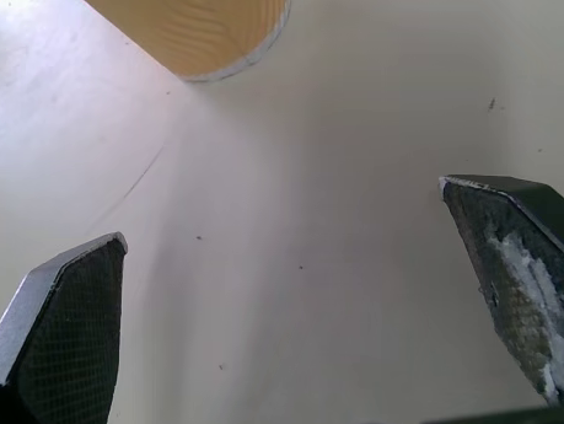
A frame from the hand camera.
Does the gap between the lens and point (41, 210) exceed 20 centimetres? Write 1 for yes and 0 for no. 0
Can you see whether point (210, 327) or point (376, 11) is farther from the camera? point (376, 11)
In this image, is point (235, 321) over 30 centimetres away from the camera? Write 1 for yes and 0 for no. 0
Between point (235, 321) and point (376, 11), how far is it? [cm] Just the number. 9.7
In this picture, how far from the camera is point (54, 275)? [cm] Just the number. 7.4
Checking: how far is point (210, 327) from point (54, 275)? [cm] Just the number. 5.4
Tell me the distance from the viewpoint to point (513, 251). [cm] Just the number. 7.9
